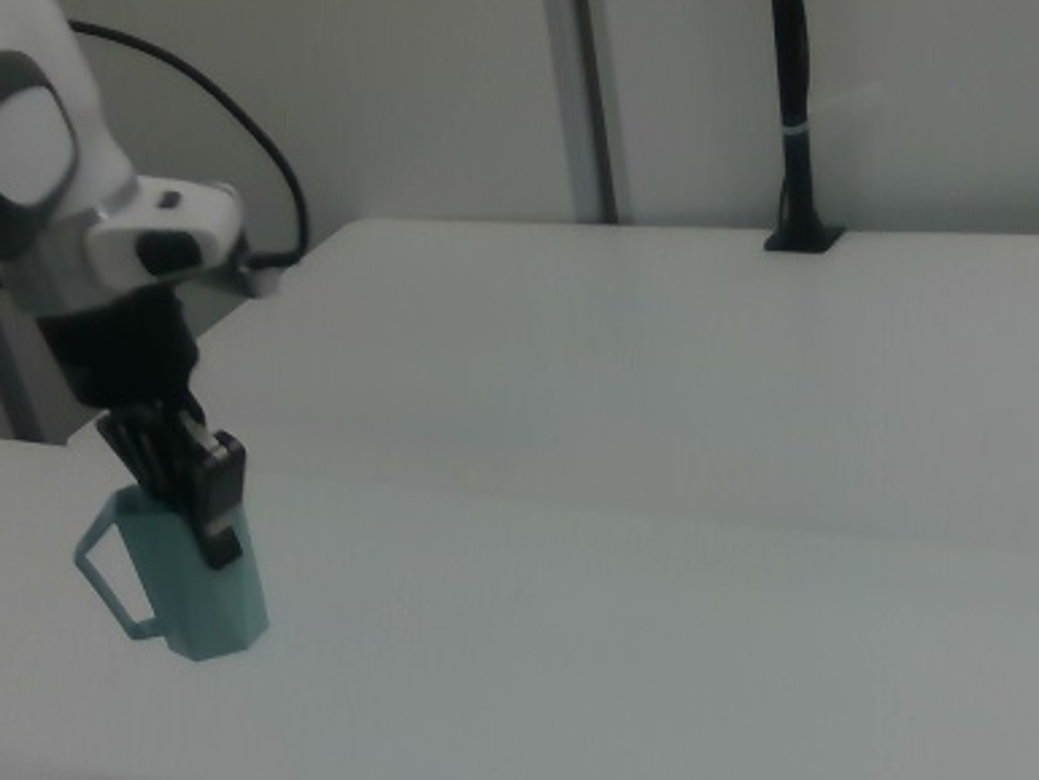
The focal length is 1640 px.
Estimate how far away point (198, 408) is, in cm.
91.2
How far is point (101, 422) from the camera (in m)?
0.981
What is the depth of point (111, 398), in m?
0.895
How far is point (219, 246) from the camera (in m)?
0.852
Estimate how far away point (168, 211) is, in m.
0.860
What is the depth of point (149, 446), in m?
0.924
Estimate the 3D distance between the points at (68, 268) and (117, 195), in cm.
4.6
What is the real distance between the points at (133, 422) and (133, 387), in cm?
5.3
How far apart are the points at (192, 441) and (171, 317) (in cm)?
6.9
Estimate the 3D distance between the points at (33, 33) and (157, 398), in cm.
19.7
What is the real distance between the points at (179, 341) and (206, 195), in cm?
8.1
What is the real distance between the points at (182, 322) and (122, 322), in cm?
4.2
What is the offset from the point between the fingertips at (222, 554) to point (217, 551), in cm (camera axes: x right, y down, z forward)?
0.0, -0.1, -1.6
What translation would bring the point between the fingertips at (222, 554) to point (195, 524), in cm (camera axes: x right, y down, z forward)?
-1.0, -1.7, -2.8
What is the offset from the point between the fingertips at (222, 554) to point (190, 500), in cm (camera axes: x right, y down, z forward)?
-1.0, -3.0, -4.5
